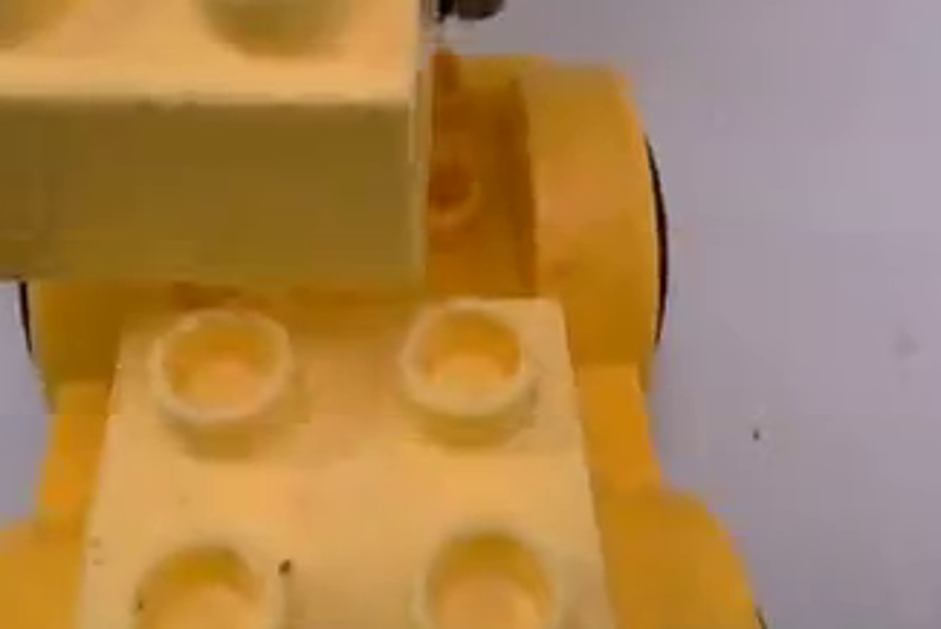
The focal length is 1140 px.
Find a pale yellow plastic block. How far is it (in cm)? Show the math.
Position in the image: (348, 627)
Edge pixels: (85, 565), (603, 565)
Apparent size = 603 − 85 = 518 px
Real size ≈ 3.2 cm
Distance = focal length × real size / apparent size = 1140 × 3.2 / 518 = 7.0 cm
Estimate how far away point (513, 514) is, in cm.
7.2
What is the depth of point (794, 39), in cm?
16.7
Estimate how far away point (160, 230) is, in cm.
7.1
